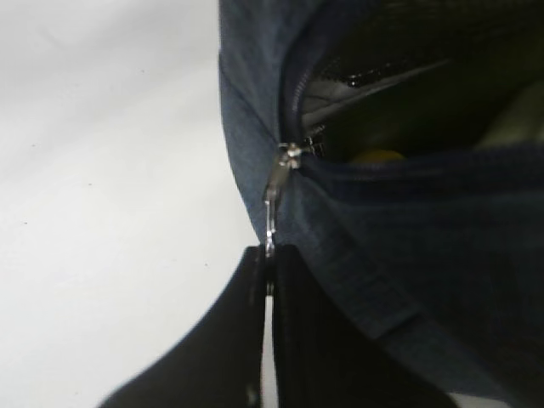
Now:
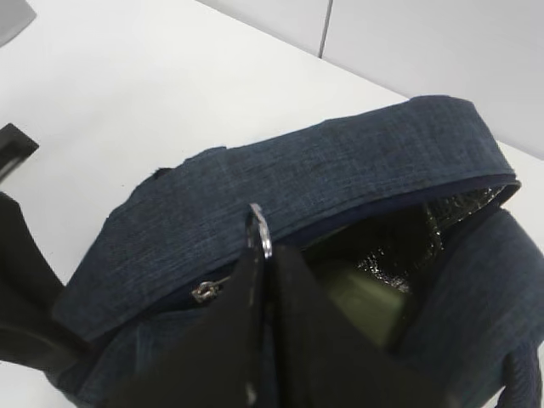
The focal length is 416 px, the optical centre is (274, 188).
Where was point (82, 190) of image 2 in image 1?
[182, 14]
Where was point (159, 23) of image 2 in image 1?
out of view
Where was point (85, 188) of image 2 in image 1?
[186, 12]
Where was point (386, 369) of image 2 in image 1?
on the gripper
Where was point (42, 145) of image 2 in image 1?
out of view
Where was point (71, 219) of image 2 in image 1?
[172, 42]
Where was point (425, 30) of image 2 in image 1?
out of view
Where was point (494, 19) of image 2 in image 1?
out of view
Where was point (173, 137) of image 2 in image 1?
out of view
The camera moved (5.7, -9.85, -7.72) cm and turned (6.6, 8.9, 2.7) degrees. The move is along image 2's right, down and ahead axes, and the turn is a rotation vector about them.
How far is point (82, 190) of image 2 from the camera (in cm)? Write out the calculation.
In image 1: (182, 14)
Lens distortion: small
With the camera's turn undone = (182, 14) rotated by (-6.6, -8.9, -2.7) degrees = (109, 67)
Shift in y = 67 - 190 = -123 px
Pixels from centre = 67 - 188 = -121 px
Depth = (focal length · move down - pixels from centre · move ahead) / shift = (416 · (-9.85) - (-121) · (-7.72)) / (-123) = (-4097.6 - 934.12) / (-123) = -5031.72 / (-123) = 40.9 cm
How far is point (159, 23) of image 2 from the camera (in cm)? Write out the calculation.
In image 1: out of view, so can't triangulate
Depth by eye ≈ 63.2 cm
